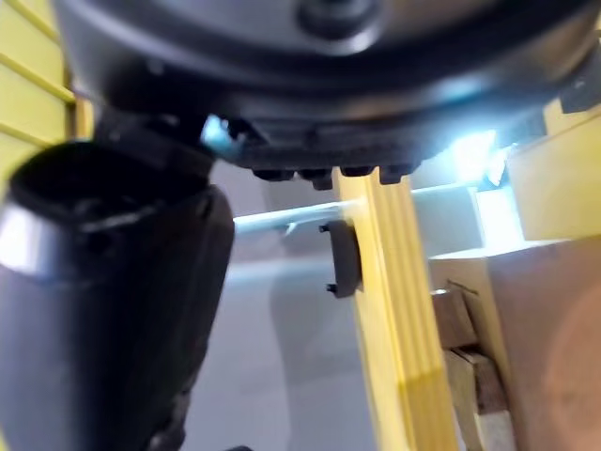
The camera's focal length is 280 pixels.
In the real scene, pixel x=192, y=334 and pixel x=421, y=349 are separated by 10.3 inches, point to point.
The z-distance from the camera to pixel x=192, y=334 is 2.5 inches.
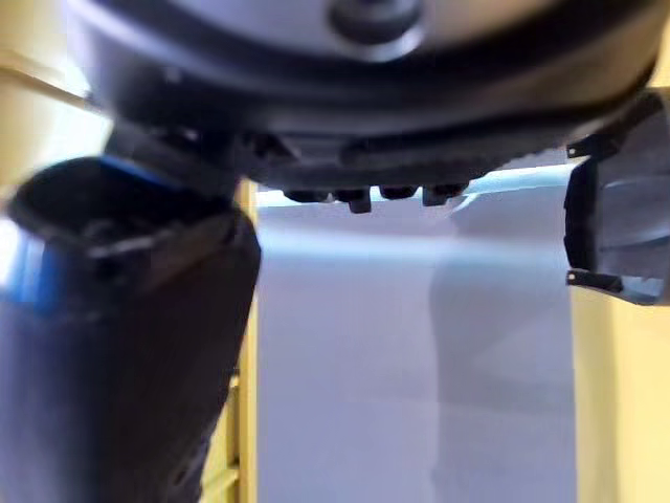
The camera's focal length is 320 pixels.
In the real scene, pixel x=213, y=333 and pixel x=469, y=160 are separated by 2.5 inches, point to point.
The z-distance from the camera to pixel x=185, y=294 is 2.2 inches.
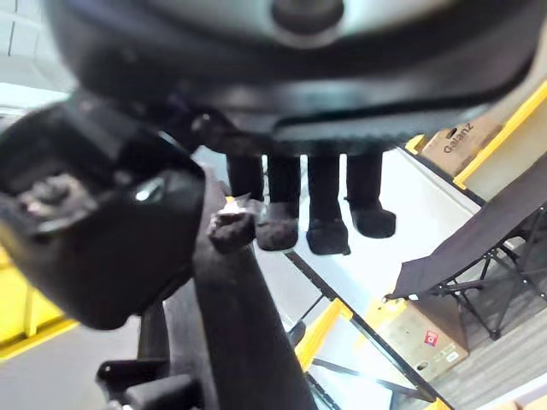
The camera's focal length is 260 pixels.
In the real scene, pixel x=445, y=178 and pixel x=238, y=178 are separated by 79.9 inches, point to point.
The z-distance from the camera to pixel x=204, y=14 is 1.6 inches.
